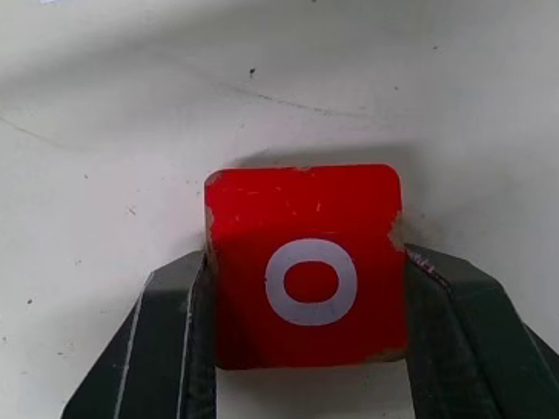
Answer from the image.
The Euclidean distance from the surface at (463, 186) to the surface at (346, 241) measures 0.031 m.
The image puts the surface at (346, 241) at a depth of 0.096 m.
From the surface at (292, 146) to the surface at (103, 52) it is 0.040 m.
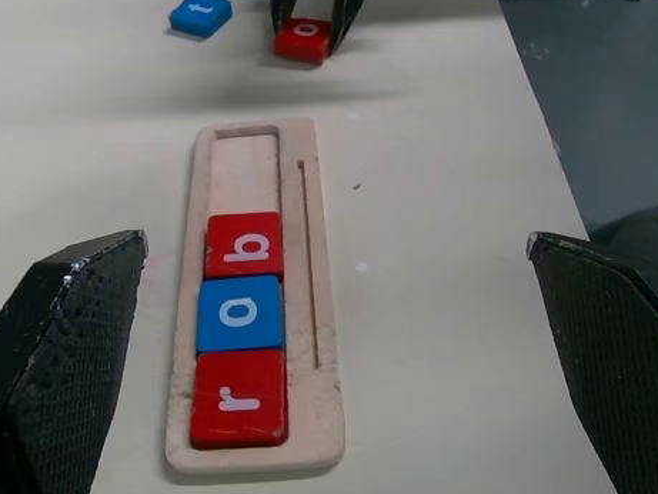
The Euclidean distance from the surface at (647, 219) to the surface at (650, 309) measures 0.356 m.
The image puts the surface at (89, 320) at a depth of 0.075 m.
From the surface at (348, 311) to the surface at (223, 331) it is 0.049 m.
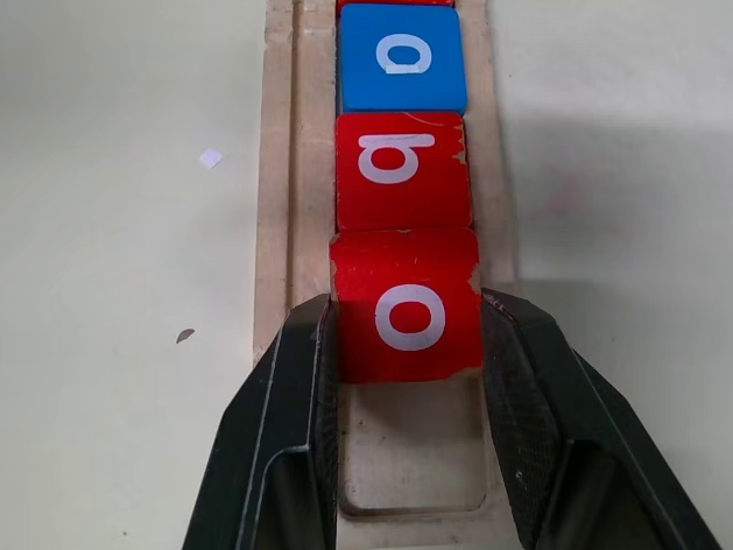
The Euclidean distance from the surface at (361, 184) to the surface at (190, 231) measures 0.045 m.
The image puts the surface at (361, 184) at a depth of 0.107 m.
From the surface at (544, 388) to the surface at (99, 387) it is 0.098 m.
